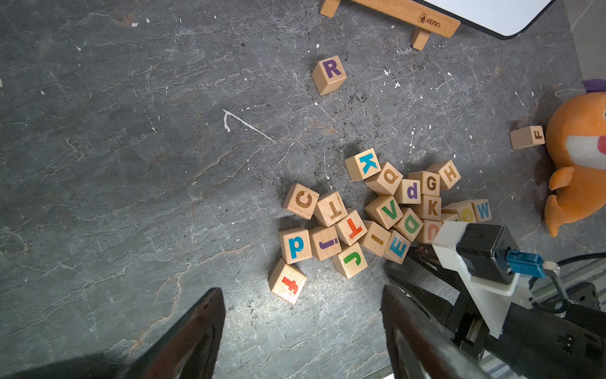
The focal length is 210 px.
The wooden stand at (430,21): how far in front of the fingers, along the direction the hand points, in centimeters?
approx. 28.2 centimeters
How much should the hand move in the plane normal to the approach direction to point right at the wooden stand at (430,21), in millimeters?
right 172 millimeters / up 139 millimeters
